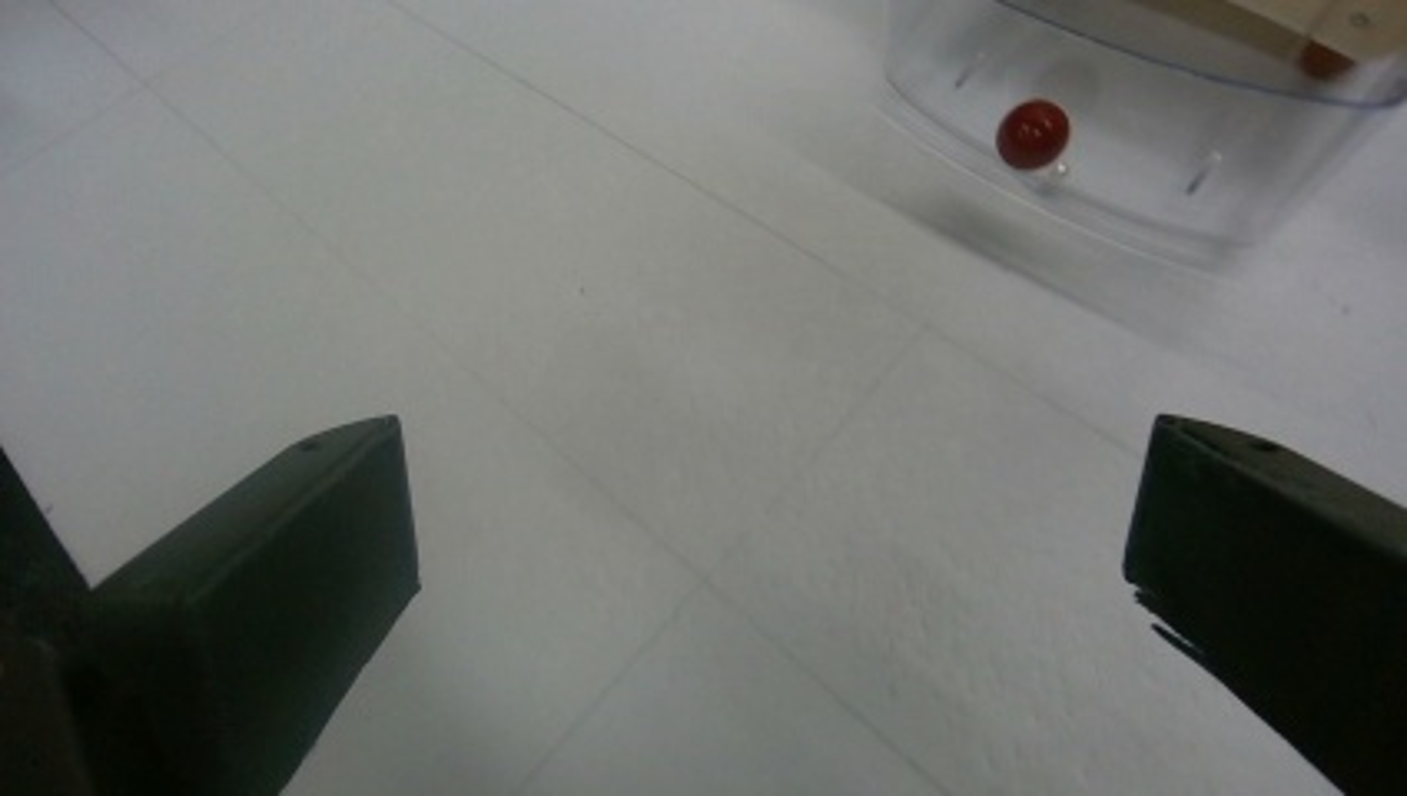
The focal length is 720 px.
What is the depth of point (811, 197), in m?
0.225
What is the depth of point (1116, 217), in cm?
20.9
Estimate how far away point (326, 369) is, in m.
0.215
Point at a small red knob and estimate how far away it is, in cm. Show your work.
Location: (1033, 134)
Edges: (1012, 112), (1056, 157)
Size in pixels = √((1056 - 1012)² + (157 - 112)²) = 63 px
Real size ≈ 1.6 cm
Distance from the camera = focal length · real size / size in pixels = 720 · 1.6 / 63 = 18.3 cm
